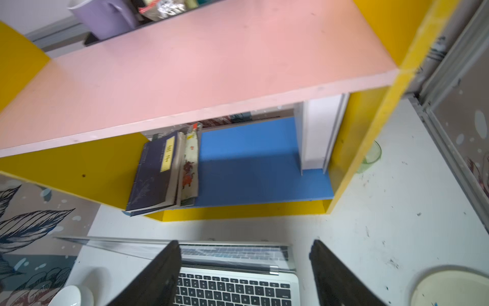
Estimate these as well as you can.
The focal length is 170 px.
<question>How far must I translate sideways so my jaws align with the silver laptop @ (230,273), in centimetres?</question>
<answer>left by 3.1</answer>
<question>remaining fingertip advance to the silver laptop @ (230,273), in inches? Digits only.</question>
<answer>5.3</answer>
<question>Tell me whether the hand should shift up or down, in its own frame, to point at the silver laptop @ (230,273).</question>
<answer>down</answer>
